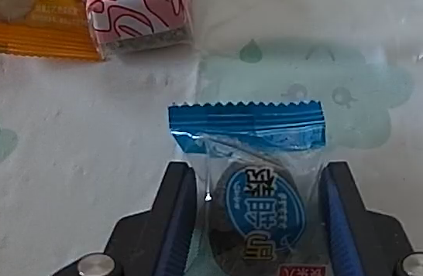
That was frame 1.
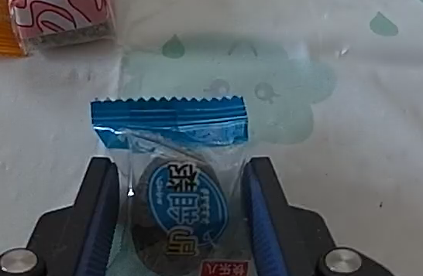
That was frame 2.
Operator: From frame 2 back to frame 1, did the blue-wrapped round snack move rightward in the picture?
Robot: yes
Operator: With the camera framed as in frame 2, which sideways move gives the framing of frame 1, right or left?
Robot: left
